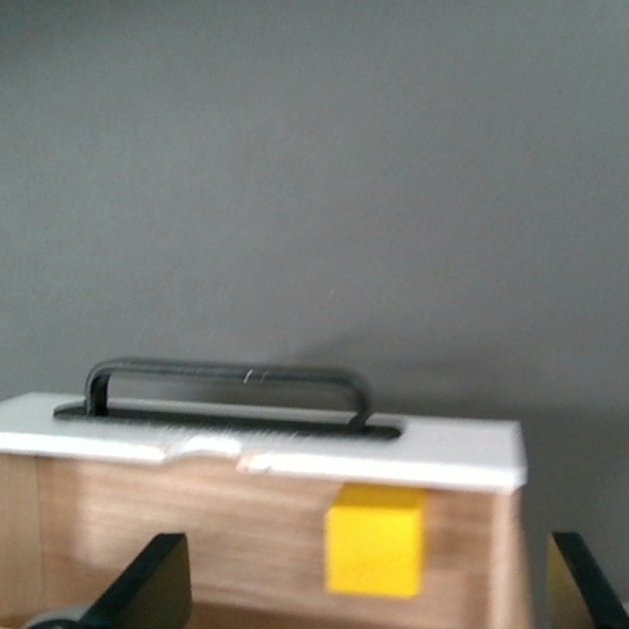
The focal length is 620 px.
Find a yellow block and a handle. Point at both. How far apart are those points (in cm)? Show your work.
Yellow block: at (373, 522), depth ≈ 32.5 cm
Handle: at (240, 374), depth ≈ 34.2 cm
Difference across the image ≈ 10.7 cm
Depth difference = 34.2 - 32.5 = 1.7 cm
Total distance = √(difference across the image² + depth difference²) = √(10.7² + 1.7²) = 10.8 cm
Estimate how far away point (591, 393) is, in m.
0.464
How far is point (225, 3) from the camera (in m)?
0.446
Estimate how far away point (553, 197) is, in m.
0.444
